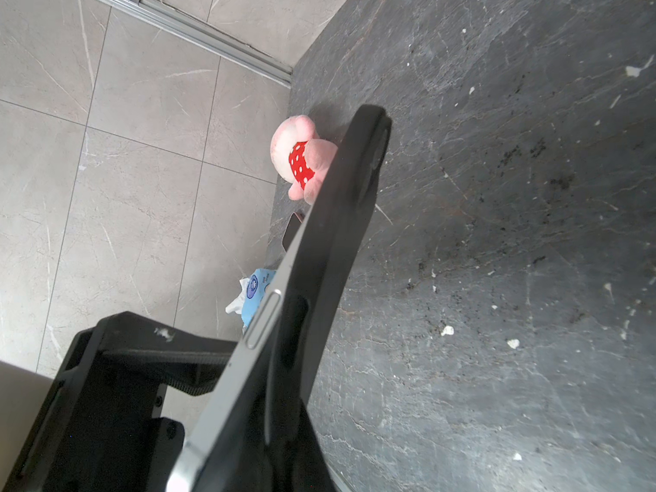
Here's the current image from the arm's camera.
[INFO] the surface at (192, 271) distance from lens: 0.660 m.
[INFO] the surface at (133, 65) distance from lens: 0.596 m.
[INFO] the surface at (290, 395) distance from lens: 0.078 m.
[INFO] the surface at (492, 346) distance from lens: 0.249 m.
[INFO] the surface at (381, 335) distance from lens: 0.343 m.
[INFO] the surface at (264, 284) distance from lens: 0.552 m.
